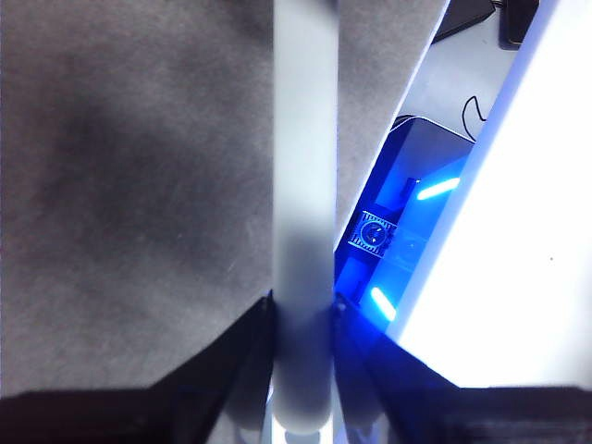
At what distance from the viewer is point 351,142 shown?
21.5 cm

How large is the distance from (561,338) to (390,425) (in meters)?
0.197

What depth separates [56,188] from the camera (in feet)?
0.671

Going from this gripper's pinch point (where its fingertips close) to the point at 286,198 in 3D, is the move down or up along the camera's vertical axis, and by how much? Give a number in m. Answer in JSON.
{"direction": "up", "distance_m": 0.033}

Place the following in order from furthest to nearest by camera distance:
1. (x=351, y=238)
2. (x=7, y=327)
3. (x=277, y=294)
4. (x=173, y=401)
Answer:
(x=351, y=238), (x=7, y=327), (x=277, y=294), (x=173, y=401)

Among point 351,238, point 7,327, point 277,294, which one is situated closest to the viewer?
point 277,294

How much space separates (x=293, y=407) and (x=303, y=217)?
0.052 m

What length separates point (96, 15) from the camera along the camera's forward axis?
0.206 metres

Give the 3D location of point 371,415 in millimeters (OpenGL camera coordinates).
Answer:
(14, -39, -86)

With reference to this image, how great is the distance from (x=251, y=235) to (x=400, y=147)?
2.543 ft

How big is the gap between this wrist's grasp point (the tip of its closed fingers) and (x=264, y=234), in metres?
0.085

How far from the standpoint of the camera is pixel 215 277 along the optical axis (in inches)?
8.30

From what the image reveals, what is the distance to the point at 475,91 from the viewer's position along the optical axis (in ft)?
3.760

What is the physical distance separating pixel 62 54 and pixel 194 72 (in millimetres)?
64

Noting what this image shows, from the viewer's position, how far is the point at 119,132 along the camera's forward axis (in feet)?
0.678

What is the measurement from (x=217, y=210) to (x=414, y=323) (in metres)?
0.117

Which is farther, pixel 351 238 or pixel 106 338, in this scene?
pixel 351 238

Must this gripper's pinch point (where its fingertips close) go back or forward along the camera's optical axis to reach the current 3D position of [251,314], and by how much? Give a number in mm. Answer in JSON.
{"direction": "back", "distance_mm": 19}

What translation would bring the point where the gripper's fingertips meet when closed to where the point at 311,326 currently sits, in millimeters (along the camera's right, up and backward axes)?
(2, -1, 18)

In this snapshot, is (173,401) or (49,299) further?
(49,299)

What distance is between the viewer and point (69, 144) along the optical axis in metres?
0.205

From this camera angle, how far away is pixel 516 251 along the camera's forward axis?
8.76 inches

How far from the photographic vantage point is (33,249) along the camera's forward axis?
20.4cm

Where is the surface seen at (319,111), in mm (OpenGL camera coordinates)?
(4, 29, -110)

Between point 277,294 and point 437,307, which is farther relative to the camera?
point 437,307

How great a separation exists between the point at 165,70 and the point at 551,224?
0.702 feet

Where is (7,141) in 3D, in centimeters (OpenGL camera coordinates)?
(-14.2, 3.9, -20.3)
